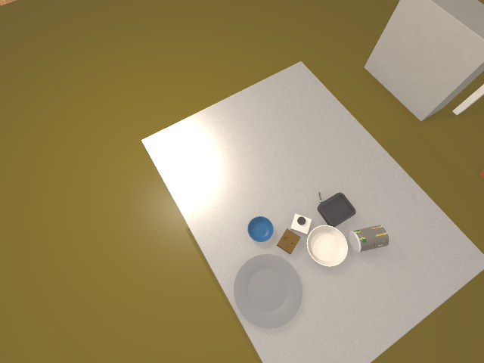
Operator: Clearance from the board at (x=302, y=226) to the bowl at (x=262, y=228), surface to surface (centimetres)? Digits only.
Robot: 6.4
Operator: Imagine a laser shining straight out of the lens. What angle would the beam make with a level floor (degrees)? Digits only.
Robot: 68
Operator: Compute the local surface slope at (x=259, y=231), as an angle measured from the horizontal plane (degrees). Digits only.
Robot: 0
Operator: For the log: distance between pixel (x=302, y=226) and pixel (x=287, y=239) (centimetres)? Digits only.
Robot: 7.7
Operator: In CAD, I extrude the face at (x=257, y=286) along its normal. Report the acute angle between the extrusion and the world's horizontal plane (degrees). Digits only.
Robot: 90
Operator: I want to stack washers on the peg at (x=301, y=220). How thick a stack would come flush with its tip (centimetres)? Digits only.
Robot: 0.6
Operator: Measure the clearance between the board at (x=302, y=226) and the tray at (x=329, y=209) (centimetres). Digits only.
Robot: 4.4
